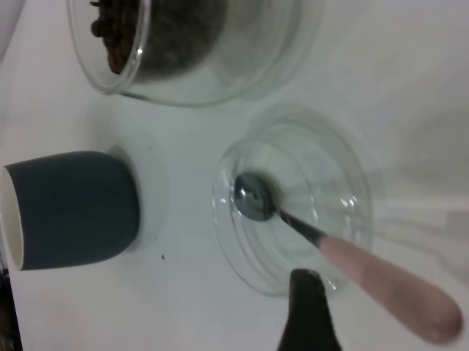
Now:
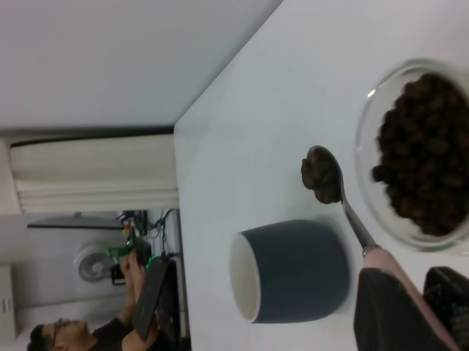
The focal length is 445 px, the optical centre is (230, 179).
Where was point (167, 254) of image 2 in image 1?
[2, 271]
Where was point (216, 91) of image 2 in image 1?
[12, 53]
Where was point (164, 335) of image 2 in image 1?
out of view
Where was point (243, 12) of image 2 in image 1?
out of view
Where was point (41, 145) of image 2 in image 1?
out of view
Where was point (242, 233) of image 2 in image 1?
[6, 167]
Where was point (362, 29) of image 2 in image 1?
out of view
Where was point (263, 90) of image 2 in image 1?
[49, 32]
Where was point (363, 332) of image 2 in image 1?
on the gripper
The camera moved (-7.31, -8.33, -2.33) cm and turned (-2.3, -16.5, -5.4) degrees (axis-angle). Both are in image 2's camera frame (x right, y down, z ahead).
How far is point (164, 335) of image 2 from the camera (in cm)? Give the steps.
In image 1: out of view, so can't triangulate
Depth ≈ 146.9 cm
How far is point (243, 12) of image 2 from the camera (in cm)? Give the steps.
In image 1: out of view, so can't triangulate
Depth ≈ 50.6 cm
